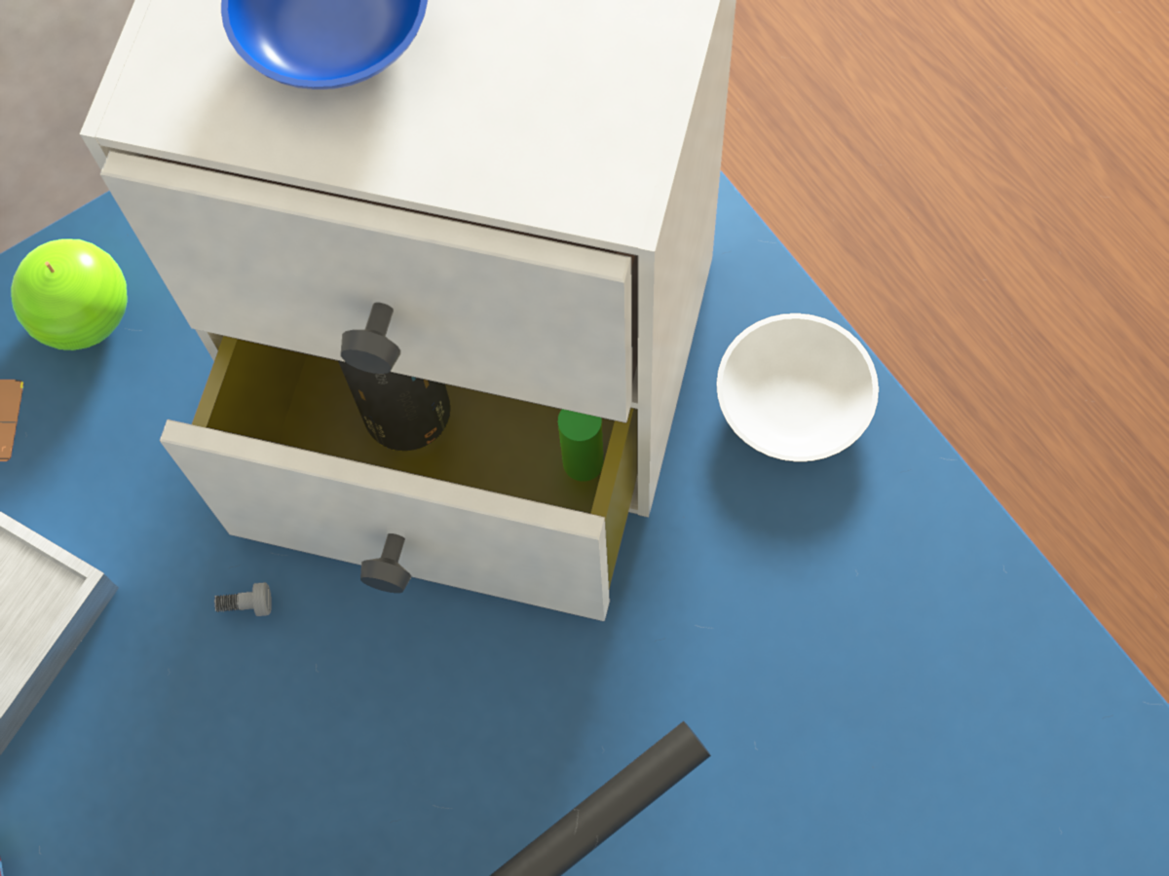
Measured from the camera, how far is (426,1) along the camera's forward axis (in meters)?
0.678

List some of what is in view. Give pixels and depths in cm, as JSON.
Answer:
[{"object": "bolt", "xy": [246, 601], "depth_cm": 93.9}, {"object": "bowl", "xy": [797, 387], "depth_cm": 98.8}]

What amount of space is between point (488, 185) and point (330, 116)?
2.98 inches

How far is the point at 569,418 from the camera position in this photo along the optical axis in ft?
2.979

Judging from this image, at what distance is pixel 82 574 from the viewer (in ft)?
3.060

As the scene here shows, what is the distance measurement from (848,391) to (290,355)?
13.23 inches

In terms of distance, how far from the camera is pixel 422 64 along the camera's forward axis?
2.267 ft

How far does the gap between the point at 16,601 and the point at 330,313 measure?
324 mm

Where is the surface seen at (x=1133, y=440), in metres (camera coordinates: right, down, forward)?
(0.598, 0.003, 1.769)

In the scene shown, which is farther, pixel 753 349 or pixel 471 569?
pixel 753 349

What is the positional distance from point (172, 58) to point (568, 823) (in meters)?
0.401

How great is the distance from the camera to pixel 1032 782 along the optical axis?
902 millimetres

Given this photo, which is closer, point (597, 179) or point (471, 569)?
point (597, 179)

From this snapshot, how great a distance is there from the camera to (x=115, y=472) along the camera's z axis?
986 millimetres

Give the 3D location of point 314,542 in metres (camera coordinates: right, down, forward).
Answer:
(-0.155, 0.060, 0.930)

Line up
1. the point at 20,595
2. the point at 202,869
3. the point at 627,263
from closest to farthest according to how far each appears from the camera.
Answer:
1. the point at 627,263
2. the point at 202,869
3. the point at 20,595

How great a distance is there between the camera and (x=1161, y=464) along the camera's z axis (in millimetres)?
1758

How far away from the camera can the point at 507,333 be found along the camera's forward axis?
29.02 inches
